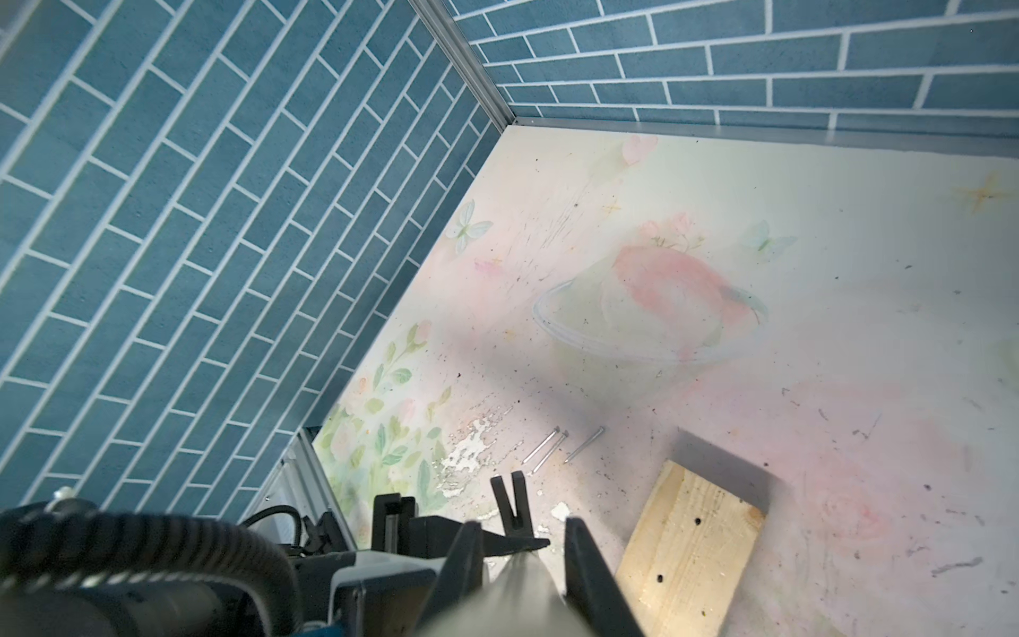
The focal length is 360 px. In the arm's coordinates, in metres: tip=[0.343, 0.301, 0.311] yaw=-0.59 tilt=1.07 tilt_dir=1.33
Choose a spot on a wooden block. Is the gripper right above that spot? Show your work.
Wooden block: pixel (698, 527)
Going straight down, the gripper lands at: (690, 544)
Offset right in the picture ≈ 0.009 m
Offset up in the picture ≈ 0.011 m
Picture right, in the arm's axes = (cos(yaw), sin(yaw)) = (cos(-0.59), sin(-0.59)) = (0.831, -0.556)
Picture up, in the arm's axes = (-sin(yaw), cos(yaw)) = (0.556, 0.831)
Move = offset right * picture right + offset up * picture up = 0.009 * (0.831, -0.556) + 0.011 * (0.556, 0.831) = (0.014, 0.004) m
Goal = tip + move = (0.343, 0.301) + (0.014, 0.004) = (0.357, 0.305) m
Length of the move = sqrt(0.014^2 + 0.004^2) = 0.015 m
Lined up (within 0.02 m)? 0.015 < 0.02, so yes
